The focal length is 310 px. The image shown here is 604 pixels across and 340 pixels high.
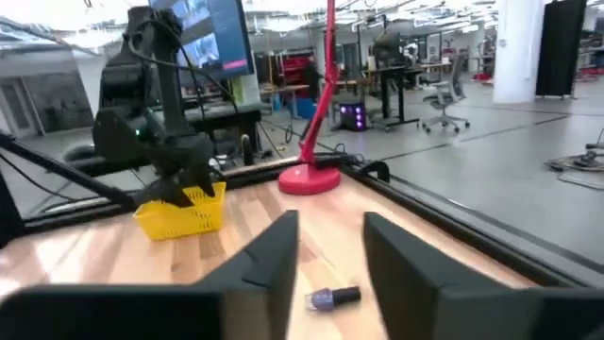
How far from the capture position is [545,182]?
2505mm

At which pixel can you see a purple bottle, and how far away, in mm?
[332,297], 341 mm

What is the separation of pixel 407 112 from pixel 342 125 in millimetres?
1176

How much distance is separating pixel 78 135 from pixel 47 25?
1.511 m

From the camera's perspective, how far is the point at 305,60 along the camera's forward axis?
16.971 feet

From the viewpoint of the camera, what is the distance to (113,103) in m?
0.473

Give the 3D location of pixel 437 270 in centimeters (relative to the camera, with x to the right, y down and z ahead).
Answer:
(2.8, 2.1, 6.4)

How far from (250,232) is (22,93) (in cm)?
531.9

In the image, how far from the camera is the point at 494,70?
4750 mm

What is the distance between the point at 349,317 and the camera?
326mm

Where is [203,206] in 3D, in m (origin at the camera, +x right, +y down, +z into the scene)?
(-0.170, 0.059, 0.523)

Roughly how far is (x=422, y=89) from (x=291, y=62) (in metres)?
2.394

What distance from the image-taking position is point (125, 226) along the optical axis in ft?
2.043

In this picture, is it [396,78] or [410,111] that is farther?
[410,111]

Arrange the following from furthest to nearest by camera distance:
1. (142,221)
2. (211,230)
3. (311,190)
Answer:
(311,190) > (211,230) > (142,221)

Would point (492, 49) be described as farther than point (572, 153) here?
Yes

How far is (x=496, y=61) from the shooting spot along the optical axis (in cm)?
466.1

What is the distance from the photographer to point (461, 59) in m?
4.356
